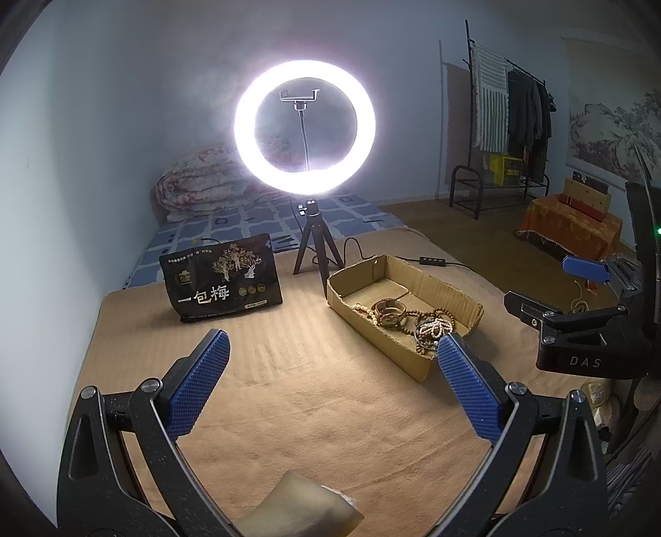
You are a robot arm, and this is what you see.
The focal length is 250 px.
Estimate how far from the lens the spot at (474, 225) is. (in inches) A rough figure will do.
Roughly 67 inches.
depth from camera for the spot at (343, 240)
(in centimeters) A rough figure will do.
Roughly 77 centimeters.
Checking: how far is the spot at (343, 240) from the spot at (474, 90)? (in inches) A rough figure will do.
Roughly 71 inches.
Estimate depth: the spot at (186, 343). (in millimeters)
Roughly 418 millimeters.
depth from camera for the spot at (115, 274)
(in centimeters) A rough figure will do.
Roughly 59 centimeters.
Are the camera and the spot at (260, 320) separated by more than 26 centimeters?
Yes.
